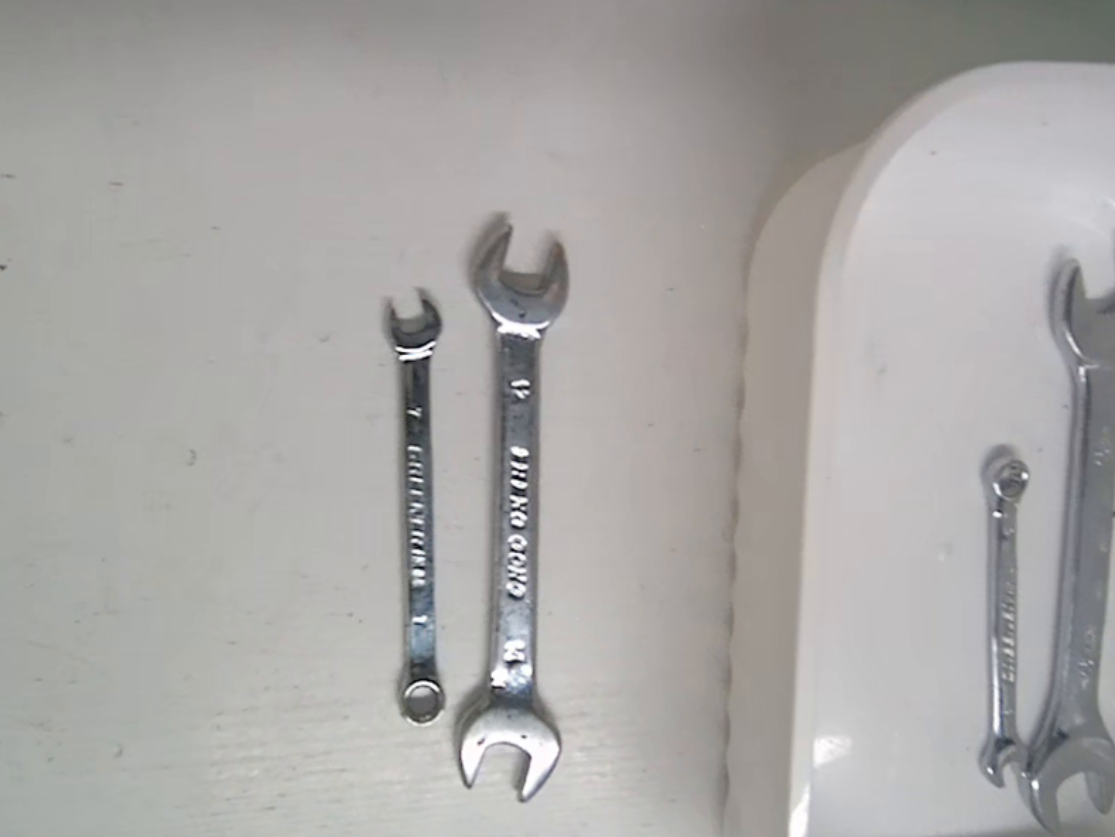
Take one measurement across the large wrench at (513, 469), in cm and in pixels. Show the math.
Actual span ≈ 12.4 cm
Opposite edges: (508, 745), (517, 280)
Apparent span = √((517 - 508)² + (745 - 280)²) = 465 px
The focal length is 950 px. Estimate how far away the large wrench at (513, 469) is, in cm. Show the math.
Depth = focal length × actual span / apparent span = 950 × 12.4 / 465 = 25.3 cm
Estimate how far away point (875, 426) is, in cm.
28.4
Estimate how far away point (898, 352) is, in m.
0.283
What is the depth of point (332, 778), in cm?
26.7
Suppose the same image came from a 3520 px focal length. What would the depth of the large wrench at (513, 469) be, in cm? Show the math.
Depth = focal length × actual span / apparent span = 3520 × 12.4 / 465 = 93.9 cm
